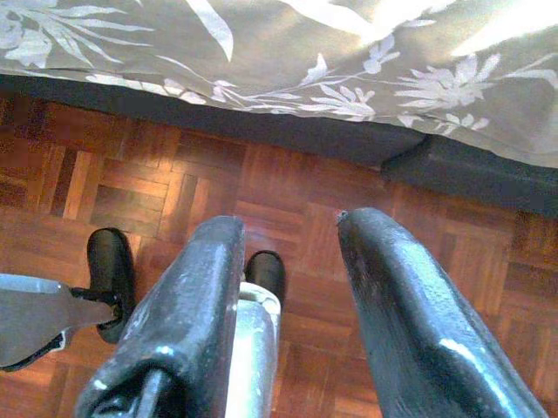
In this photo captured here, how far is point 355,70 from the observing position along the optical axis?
29.1 cm

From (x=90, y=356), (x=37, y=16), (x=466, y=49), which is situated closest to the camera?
(x=466, y=49)

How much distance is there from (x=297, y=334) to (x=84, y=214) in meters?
0.480

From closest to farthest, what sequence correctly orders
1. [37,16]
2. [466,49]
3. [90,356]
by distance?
[466,49], [37,16], [90,356]

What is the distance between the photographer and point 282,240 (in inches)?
26.54

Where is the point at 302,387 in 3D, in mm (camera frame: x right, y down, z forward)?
(54, 353, 665)

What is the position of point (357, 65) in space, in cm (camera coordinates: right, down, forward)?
(6.8, -11.5, 28.3)

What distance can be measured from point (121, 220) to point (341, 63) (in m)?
0.553

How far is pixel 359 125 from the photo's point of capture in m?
0.425

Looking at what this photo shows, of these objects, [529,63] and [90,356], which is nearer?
[529,63]

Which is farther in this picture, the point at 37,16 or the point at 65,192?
the point at 65,192

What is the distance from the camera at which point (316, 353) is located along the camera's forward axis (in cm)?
66.7

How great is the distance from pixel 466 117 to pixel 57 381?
81.1 centimetres

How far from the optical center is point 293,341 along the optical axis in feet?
2.187

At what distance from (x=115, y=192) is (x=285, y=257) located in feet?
1.173

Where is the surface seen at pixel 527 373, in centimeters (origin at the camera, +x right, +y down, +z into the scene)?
(49.4, 32.6, 66.4)

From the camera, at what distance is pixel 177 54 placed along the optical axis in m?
0.310

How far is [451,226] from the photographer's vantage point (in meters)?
0.672

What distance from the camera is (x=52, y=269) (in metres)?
0.673

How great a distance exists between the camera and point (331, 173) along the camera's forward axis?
67.6 centimetres

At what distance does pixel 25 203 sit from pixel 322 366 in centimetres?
66.3

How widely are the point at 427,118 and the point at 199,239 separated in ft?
1.158
